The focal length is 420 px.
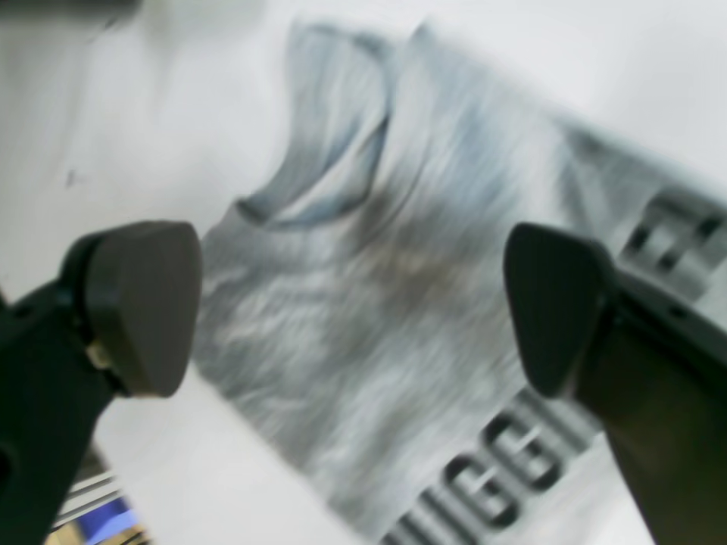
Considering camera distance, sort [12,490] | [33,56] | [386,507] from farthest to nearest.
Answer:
[33,56] > [386,507] > [12,490]

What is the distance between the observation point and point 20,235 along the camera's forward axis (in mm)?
301

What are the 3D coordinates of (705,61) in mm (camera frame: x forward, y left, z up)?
(235, -190, 117)

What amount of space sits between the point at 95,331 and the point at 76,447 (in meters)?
0.019

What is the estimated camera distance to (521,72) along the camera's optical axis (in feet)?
0.828

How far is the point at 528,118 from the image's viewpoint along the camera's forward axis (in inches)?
9.71

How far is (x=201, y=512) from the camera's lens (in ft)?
0.811

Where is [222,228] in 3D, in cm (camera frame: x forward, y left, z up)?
(27.1, 9.4, 2.9)

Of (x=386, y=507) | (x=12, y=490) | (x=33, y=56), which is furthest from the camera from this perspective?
(x=33, y=56)

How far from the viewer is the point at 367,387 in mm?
238

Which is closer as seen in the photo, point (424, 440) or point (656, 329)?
point (656, 329)

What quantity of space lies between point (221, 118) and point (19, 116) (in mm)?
180

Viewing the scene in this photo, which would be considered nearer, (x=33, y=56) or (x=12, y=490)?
(x=12, y=490)

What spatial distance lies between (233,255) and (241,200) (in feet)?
0.122

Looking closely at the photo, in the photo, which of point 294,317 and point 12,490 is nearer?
point 12,490

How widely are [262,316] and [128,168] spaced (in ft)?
0.500

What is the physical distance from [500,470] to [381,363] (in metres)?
0.083

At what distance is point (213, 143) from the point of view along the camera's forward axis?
28.3cm

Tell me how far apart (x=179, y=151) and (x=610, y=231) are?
27.7cm

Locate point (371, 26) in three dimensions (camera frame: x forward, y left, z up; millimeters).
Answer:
(275, -5, 163)

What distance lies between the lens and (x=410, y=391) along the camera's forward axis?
0.766 feet

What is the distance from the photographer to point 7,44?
13.06 inches

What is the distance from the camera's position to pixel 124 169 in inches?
11.54
